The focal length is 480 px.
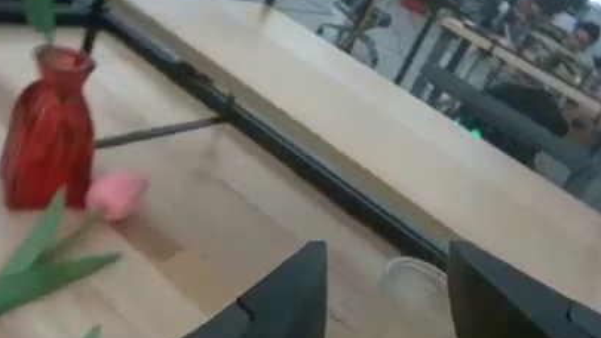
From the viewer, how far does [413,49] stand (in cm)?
325.9

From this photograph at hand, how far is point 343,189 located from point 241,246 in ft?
0.518

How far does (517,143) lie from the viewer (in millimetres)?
2785

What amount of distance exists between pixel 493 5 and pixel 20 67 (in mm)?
3078

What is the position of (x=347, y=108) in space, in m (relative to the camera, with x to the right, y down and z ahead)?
(0.035, -0.043, 0.343)

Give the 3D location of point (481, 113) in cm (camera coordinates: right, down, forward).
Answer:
(110.9, -33.9, 285.2)

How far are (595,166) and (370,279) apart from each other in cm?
277.8

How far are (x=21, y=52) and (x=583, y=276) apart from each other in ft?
1.845

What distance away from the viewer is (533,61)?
2.890 metres

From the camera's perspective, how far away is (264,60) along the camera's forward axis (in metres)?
0.362

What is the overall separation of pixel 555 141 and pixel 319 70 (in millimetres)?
2761

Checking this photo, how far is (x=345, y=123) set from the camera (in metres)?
0.320

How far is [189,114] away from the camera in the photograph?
56.2 centimetres

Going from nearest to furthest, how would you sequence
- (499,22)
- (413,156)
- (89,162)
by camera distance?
1. (413,156)
2. (89,162)
3. (499,22)

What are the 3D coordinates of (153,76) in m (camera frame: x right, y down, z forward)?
(-0.179, -0.114, 0.609)

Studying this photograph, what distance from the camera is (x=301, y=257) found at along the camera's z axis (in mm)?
95

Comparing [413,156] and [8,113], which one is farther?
[8,113]

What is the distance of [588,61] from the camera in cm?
287.8

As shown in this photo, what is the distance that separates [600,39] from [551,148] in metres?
0.957

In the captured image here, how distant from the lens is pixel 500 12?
301.3 cm

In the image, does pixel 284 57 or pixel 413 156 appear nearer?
pixel 413 156

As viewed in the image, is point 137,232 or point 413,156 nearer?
point 413,156

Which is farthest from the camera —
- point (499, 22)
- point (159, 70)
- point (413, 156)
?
point (499, 22)
